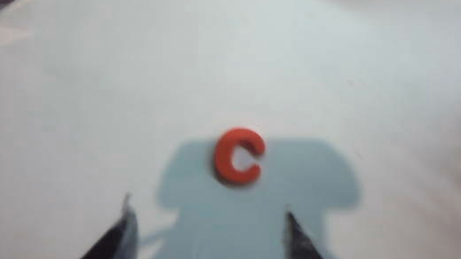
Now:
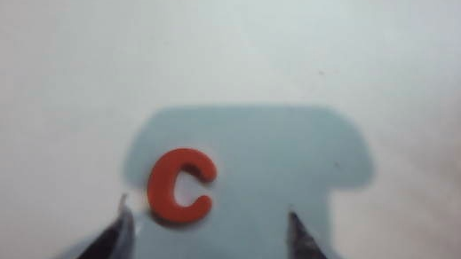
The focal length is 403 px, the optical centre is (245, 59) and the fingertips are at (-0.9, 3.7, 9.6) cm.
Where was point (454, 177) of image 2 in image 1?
[448, 174]
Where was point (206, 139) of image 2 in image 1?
[260, 123]
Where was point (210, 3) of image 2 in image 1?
[267, 22]
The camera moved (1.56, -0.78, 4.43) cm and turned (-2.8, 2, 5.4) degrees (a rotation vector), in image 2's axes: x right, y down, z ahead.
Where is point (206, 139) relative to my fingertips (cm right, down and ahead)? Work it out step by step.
Match in image 1: (260, 123)
Lens distortion: small
Corrected for the turn = (260, 123) rotated by (2.8, -2, -5.4) degrees = (251, 102)
Shift in x = 251 - 206 = 45 px
Pixels from centre = 251 - 245 = 6 px
Depth = (focal length × move right - pixels from centre × move ahead) / shift = (403 × 1.56 - 6 × 4.43) / 45 = (628.68 - 26.58) / 45 = 602.1 / 45 = 13.4 cm
Right of the camera = (x - centre x) × depth / focal length = (206 - 245) × 13.4 / 403 = -1.3 cm
Down from the camera = (y - centre y) × depth / focal length = (139 - 59) × 13.4 / 403 = 2.7 cm
From the fingertips = (right, down, depth) - fingertips = (-1.3, 2.7, 13.4) - (-0.9, 3.7, 9.6) = (-0.4, -1.0, 3.8) cm
Between the fingers? no
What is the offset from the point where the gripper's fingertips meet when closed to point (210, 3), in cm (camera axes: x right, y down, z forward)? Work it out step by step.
Match in image 1: (267, 22)
Lens distortion: small
Corrected for the turn = (267, 22) rotated by (2.8, -2, -5.4) degrees = (248, 1)
Shift in x = 248 - 210 = 38 px
Pixels from centre = 248 - 245 = 3 px
Depth = (focal length × move right - pixels from centre × move ahead) / shift = (403 × 1.56 - 3 × 4.43) / 38 = (628.68 - 13.29) / 38 = 615.39 / 38 = 16.2 cm
Right of the camera = (x - centre x) × depth / focal length = (210 - 245) × 16.2 / 403 = -1.4 cm
Down from the camera = (y - centre y) × depth / focal length = (3 - 59) × 16.2 / 403 = -2.3 cm
From the fingertips = (right, down, depth) - fingertips = (-1.4, -2.3, 16.2) - (-0.9, 3.7, 9.6) = (-0.5, -6.0, 6.6) cm
Between the fingers? no
